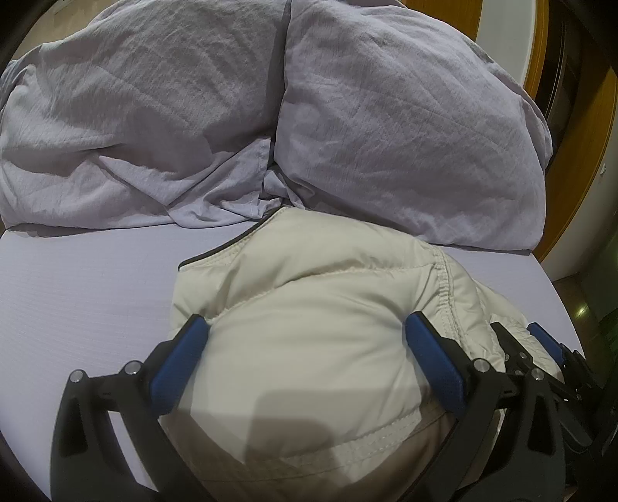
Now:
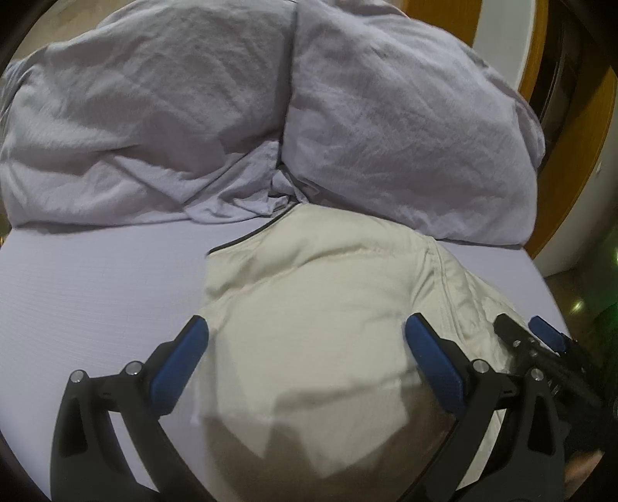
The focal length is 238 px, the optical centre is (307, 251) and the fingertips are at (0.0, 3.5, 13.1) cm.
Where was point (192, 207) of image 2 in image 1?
[176, 210]
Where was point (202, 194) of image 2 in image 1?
[187, 196]
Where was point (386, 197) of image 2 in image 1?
[389, 199]
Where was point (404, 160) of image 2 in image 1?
[407, 156]
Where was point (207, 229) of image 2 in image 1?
[193, 233]
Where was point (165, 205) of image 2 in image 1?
[149, 208]
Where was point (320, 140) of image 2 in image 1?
[314, 135]
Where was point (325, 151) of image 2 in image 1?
[320, 148]
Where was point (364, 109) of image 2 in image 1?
[362, 101]
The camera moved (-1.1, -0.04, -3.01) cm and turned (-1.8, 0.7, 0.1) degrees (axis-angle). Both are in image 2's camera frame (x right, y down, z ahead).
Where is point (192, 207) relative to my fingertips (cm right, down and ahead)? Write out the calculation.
In image 1: (176, 210)
Lens distortion: too large to triangulate
Depth ≈ 28.4 cm
Right of the camera ≈ -15.3 cm
Down from the camera ≈ -5.7 cm
From the fingertips = (right, down, depth) − fingertips = (-15.3, -5.7, 28.4) − (0.0, 3.5, 13.1) = (-15.3, -9.2, 15.3) cm
Between the fingers? no
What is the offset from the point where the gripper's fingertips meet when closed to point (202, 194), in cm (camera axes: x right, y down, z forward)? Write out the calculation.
In image 1: (187, 196)
Lens distortion: too large to triangulate
Depth ≈ 28.6 cm
Right of the camera ≈ -13.9 cm
Down from the camera ≈ -7.4 cm
From the fingertips = (right, down, depth) − fingertips = (-13.9, -7.4, 28.6) − (0.0, 3.5, 13.1) = (-13.9, -10.9, 15.5) cm
Between the fingers? no
